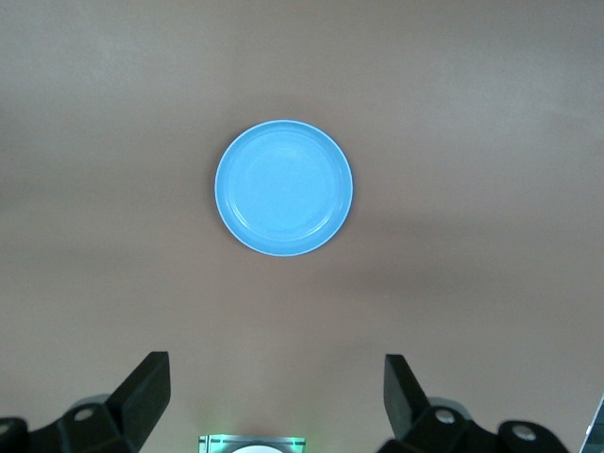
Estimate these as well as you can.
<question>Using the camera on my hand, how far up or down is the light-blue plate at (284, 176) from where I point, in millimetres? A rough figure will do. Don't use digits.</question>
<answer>Ninety-one millimetres up</answer>
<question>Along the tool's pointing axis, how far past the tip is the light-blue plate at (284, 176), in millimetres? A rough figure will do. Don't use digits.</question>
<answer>Three hundred eighty-seven millimetres</answer>
